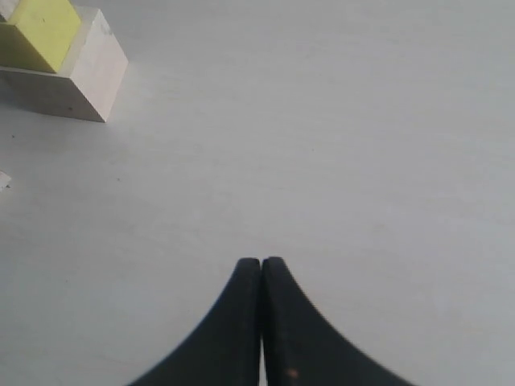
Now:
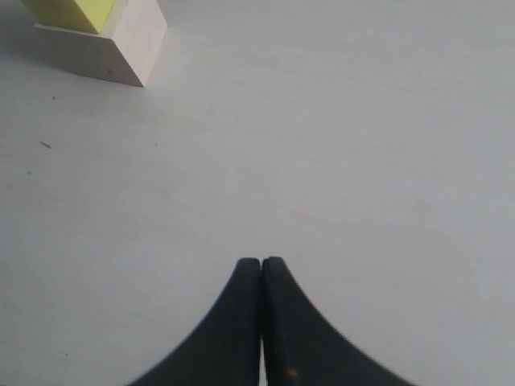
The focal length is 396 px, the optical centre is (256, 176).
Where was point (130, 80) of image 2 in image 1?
[91, 116]
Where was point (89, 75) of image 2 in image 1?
[50, 113]
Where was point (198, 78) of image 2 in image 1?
[160, 111]
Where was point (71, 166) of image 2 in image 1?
[33, 205]
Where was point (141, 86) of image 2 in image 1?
[102, 121]
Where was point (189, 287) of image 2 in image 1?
[158, 322]
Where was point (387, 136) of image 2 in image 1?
[345, 159]
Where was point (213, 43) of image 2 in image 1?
[174, 77]
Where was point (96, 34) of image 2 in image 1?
[55, 73]
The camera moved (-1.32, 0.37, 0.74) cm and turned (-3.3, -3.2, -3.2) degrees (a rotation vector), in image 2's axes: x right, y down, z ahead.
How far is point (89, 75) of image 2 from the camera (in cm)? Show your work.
Match in image 1: (50, 113)
Lens distortion: small
Without the rotation = (50, 113) rotated by (3.3, 3.2, 3.2) degrees = (80, 81)
Shift in x = 80 - 89 = -9 px, too small to triangulate
Depth: about 42.7 cm
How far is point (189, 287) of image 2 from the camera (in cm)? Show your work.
Match in image 1: (158, 322)
Lens distortion: small
Without the rotation = (158, 322) rotated by (3.3, 3.2, 3.2) degrees = (176, 290)
Shift in x = 176 - 189 = -13 px
Pixels from centre = 176 - 256 = -80 px
Depth = (focal length * move right - pixels from centre * move ahead) / shift = (396 * (-1.32) - (-80) * 0.74) / (-13) = (-522.72 - (-59.2)) / (-13) = -463.52 / (-13) = 35.7 cm
